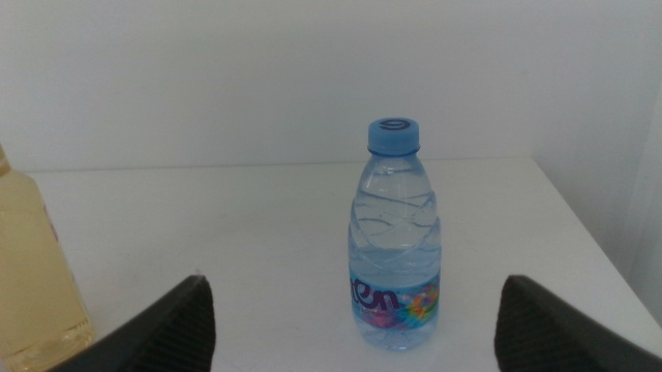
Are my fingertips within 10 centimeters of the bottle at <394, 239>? no
